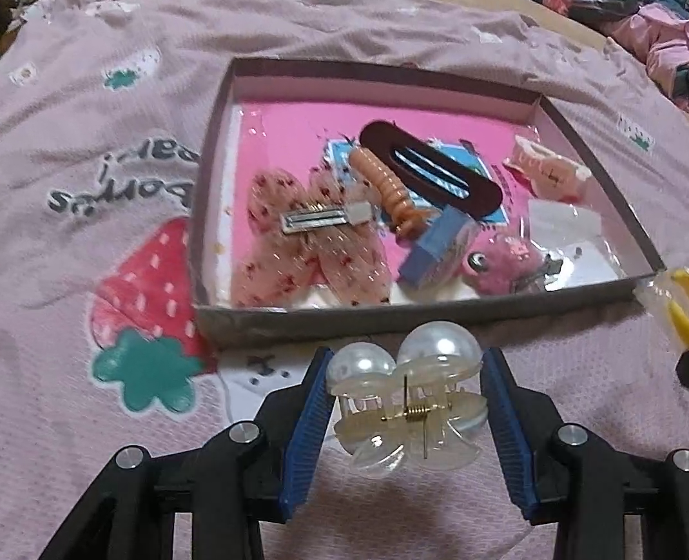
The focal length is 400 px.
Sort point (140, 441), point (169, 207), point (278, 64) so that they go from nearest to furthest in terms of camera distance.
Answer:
point (140, 441) < point (169, 207) < point (278, 64)

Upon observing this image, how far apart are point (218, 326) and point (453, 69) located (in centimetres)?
36.6

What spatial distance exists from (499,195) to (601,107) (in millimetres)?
293

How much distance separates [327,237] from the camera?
0.672 feet

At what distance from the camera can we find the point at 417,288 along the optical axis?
0.218 meters

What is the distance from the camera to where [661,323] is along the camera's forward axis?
0.117 meters

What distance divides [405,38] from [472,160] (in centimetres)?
21.2

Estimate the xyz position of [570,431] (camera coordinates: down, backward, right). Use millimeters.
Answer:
(34, -71, 48)

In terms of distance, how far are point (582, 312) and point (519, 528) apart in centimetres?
15.0

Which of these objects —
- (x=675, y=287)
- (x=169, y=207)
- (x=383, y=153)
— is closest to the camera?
(x=675, y=287)

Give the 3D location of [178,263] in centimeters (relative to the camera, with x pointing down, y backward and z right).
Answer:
(-0.8, -21.4, -9.6)

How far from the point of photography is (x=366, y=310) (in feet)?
0.564

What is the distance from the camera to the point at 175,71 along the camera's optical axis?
296 mm

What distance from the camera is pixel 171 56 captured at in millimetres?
304

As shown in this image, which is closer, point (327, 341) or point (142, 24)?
point (327, 341)

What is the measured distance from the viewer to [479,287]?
230mm

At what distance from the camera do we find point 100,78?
11.51 inches

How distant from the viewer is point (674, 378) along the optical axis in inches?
7.89

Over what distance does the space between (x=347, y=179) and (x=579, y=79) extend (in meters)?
0.508

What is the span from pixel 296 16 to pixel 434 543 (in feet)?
1.642

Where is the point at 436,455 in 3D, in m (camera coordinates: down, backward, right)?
(0.049, -0.100, 0.024)

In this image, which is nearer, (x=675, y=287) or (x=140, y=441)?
(x=675, y=287)

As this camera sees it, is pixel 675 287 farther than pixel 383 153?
No
